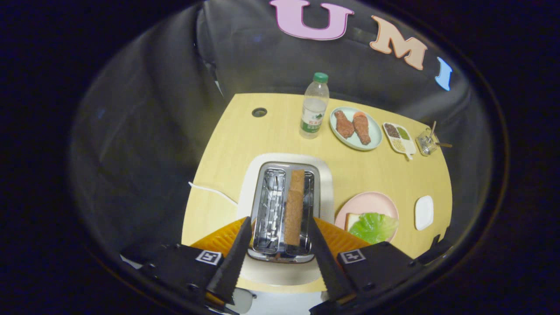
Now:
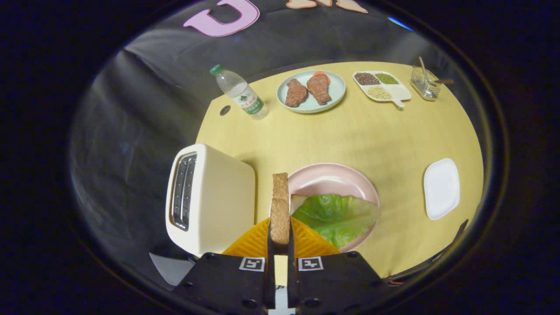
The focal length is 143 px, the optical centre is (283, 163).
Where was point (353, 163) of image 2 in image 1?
[382, 194]
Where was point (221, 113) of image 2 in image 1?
[254, 114]
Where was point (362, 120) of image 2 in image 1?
[387, 164]
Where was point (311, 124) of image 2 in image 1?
[355, 157]
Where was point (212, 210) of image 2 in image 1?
hidden
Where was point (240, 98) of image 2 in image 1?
[317, 115]
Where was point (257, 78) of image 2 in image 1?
[291, 91]
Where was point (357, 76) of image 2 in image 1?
[386, 126]
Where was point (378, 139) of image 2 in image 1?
[395, 179]
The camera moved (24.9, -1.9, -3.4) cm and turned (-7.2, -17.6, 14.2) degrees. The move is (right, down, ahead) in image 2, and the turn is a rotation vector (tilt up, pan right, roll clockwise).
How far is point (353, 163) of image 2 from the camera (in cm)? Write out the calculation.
In image 1: (382, 194)
Lens distortion: too large to triangulate
Estimated depth: about 27.7 cm
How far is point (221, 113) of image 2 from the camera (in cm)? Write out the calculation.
In image 1: (254, 114)
Lens distortion: too large to triangulate
Estimated depth: about 52.7 cm
